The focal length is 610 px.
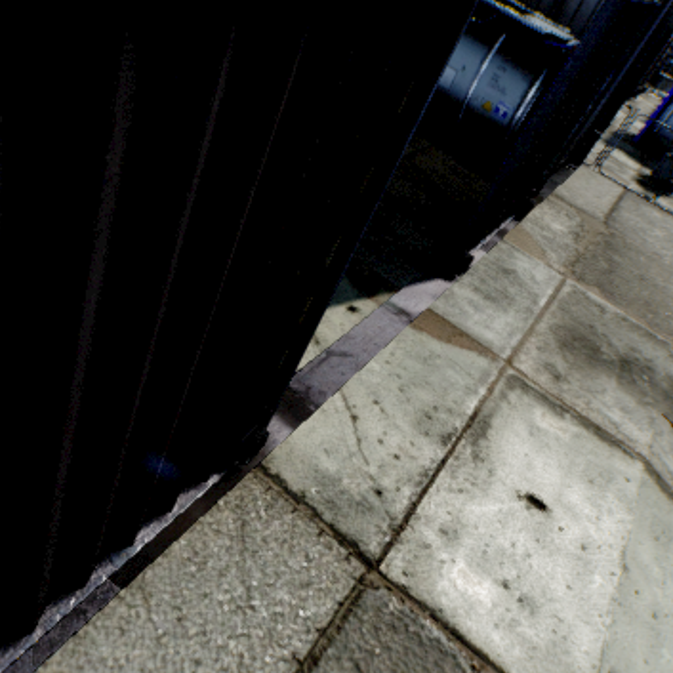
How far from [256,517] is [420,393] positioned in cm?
313

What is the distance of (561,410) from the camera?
8.89m

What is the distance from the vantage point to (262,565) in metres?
5.18

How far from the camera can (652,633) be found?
21.9 feet

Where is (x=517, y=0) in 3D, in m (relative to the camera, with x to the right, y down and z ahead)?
(4.89, -9.17, 17.87)

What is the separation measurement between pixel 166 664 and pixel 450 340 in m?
6.13

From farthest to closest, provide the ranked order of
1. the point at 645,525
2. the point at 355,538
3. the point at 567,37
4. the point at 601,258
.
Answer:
the point at 567,37 > the point at 601,258 > the point at 645,525 > the point at 355,538

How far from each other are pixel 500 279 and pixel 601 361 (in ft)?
7.25

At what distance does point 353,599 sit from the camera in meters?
5.29

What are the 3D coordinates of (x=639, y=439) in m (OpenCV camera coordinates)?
(4.35, 1.54, 9.14)

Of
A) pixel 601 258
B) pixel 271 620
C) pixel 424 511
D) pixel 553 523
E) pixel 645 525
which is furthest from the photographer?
pixel 601 258

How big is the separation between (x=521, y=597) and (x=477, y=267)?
653cm

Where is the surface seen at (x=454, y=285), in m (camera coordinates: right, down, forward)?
(1.93, -0.82, 10.49)

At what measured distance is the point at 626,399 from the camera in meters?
9.86

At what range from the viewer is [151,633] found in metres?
4.38

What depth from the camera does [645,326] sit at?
482 inches

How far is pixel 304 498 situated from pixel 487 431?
9.77 feet

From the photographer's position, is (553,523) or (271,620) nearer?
(271,620)

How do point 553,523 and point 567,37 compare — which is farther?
point 567,37

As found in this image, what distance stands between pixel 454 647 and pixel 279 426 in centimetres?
267

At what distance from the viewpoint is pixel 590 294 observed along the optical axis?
12.4 m

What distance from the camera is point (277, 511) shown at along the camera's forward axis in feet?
18.6
